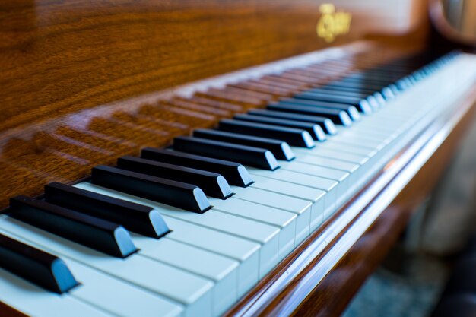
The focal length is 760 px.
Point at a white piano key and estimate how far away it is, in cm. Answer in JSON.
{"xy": [215, 223], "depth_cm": 47.9}
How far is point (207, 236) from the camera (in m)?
0.462
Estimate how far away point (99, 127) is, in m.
0.571
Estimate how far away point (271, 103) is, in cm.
80.7
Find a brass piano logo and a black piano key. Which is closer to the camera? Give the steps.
Brass piano logo: at (332, 23), depth ≈ 96.2 cm
Black piano key: at (73, 225), depth ≈ 45.9 cm
Compare the depths: 45.9 < 96.2
Closer to the camera: black piano key
